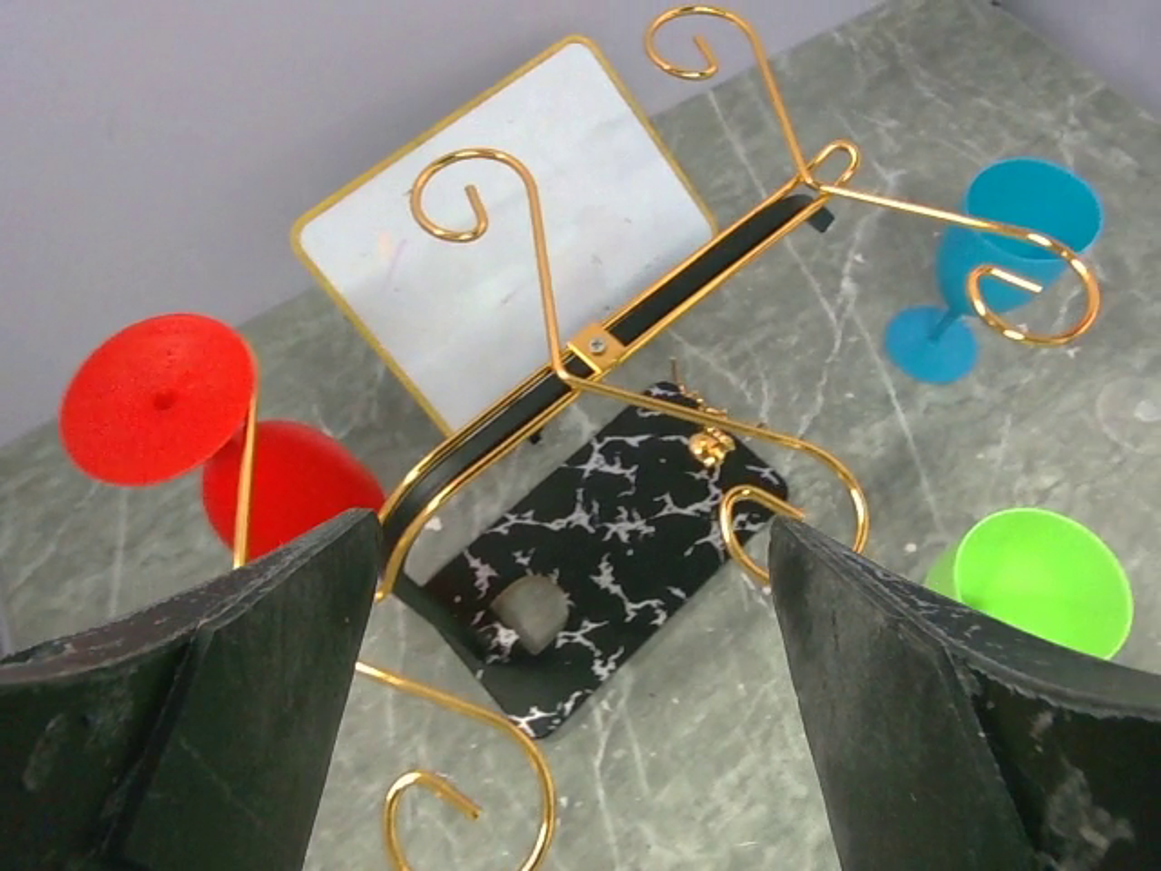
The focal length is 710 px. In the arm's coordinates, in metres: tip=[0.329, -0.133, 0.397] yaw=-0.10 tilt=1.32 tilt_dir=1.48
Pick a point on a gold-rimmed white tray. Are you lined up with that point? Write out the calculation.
Gold-rimmed white tray: at (448, 313)
Spot straight below the gripper: (617, 704)
Offset right in the picture ≈ -0.123 m
Offset up in the picture ≈ 0.274 m
Picture right, in the arm's axes = (cos(yaw), sin(yaw)) = (cos(-0.10), sin(-0.10)) = (0.995, -0.100)
Picture up, in the arm's axes = (-sin(yaw), cos(yaw)) = (0.100, 0.995)
Move = offset right × picture right + offset up × picture up = -0.123 × (0.995, -0.100) + 0.274 × (0.100, 0.995) = (-0.095, 0.285) m
Target = tip + move = (0.329, -0.133) + (-0.095, 0.285) = (0.234, 0.152) m
Length of the move = √((-0.095)² + 0.285²) = 0.300 m
Lined up (within 0.02 m)? 0.300 ≥ 0.02, so no
